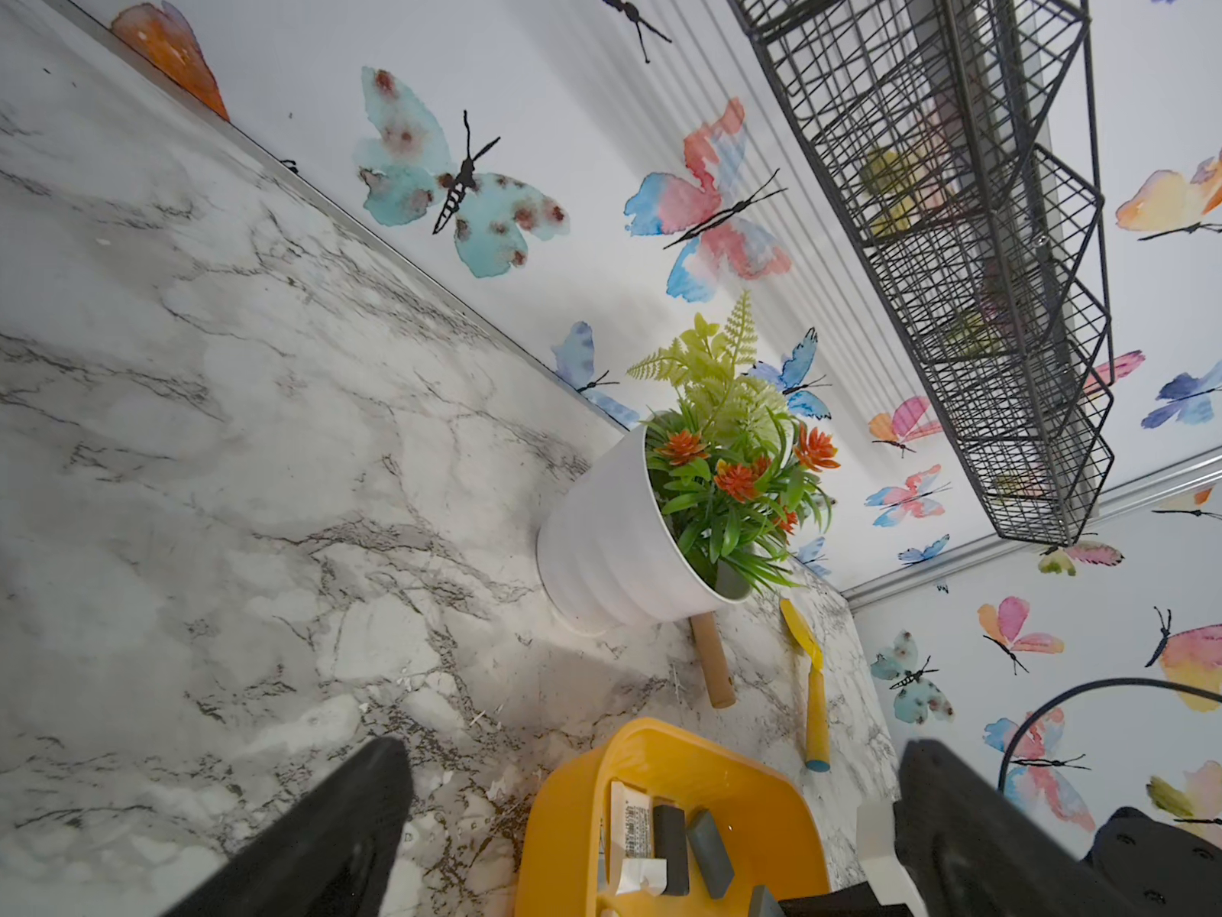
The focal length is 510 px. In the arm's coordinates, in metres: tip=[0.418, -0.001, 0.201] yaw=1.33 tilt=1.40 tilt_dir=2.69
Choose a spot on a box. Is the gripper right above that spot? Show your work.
Box: at (569, 811)
Spot straight below the gripper: (230, 901)
Offset right in the image ≈ 0.107 m
Offset up in the image ≈ 0.040 m
Image right, in the arm's axes = (cos(yaw), sin(yaw)) = (cos(1.33), sin(1.33)) = (0.238, 0.971)
Image up, in the arm's axes = (-sin(yaw), cos(yaw)) = (-0.971, 0.238)
Move = offset right × image right + offset up × image up = 0.107 × (0.238, 0.971) + 0.040 × (-0.971, 0.238) = (-0.013, 0.113) m
New position = tip + move = (0.418, -0.001) + (-0.013, 0.113) = (0.405, 0.112) m
Distance to move = √((-0.013)² + 0.113²) = 0.114 m
Lined up (within 0.02 m)? 0.114 ≥ 0.02, so no
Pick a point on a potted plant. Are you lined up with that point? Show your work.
Potted plant: at (607, 548)
Spot straight below the gripper: (230, 901)
Offset right in the image ≈ 0.092 m
Offset up in the image ≈ 0.163 m
Image right, in the arm's axes = (cos(yaw), sin(yaw)) = (cos(1.33), sin(1.33)) = (0.238, 0.971)
Image up, in the arm's axes = (-sin(yaw), cos(yaw)) = (-0.971, 0.238)
Move = offset right × image right + offset up × image up = 0.092 × (0.238, 0.971) + 0.163 × (-0.971, 0.238) = (-0.136, 0.128) m
New position = tip + move = (0.418, -0.001) + (-0.136, 0.128) = (0.282, 0.127) m
Distance to move = √((-0.136)² + 0.128²) = 0.187 m
Lined up (within 0.02 m)? 0.187 ≥ 0.02, so no
